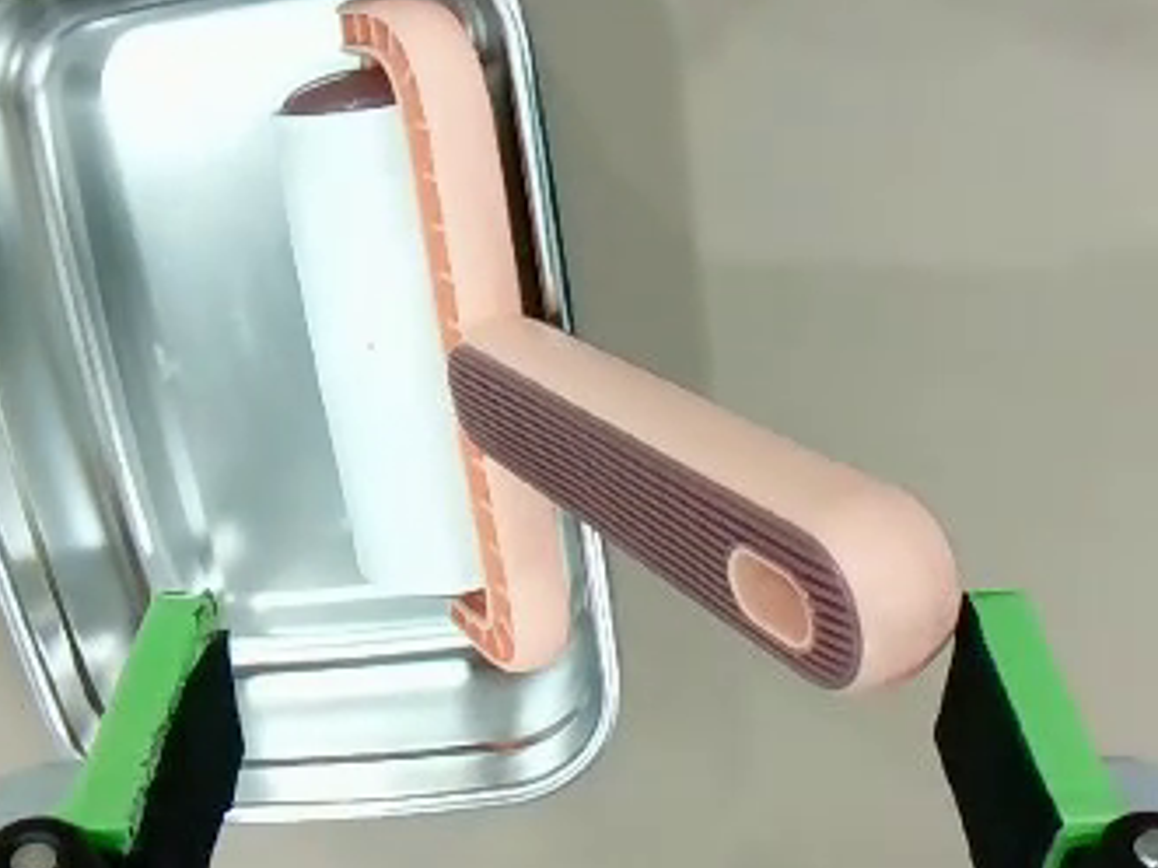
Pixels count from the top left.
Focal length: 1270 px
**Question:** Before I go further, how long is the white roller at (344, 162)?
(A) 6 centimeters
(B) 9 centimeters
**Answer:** B

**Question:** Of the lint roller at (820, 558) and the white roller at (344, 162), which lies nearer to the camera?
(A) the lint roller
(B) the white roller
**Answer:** A

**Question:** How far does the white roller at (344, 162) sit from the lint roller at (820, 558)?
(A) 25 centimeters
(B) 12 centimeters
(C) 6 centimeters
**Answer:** B

